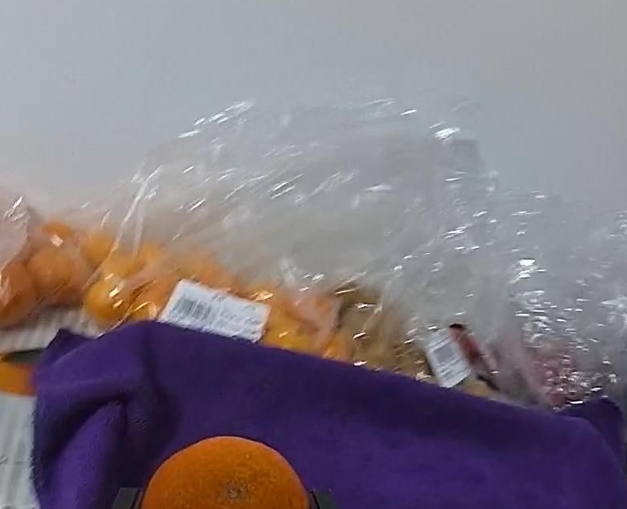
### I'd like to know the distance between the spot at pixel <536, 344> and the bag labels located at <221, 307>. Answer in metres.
0.248m.

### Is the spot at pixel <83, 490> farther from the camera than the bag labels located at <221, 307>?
No.

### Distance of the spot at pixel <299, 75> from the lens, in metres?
0.352m.

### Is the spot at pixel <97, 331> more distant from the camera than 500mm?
No.

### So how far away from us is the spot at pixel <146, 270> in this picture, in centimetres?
28.4cm.

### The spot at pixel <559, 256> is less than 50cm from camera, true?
Yes.

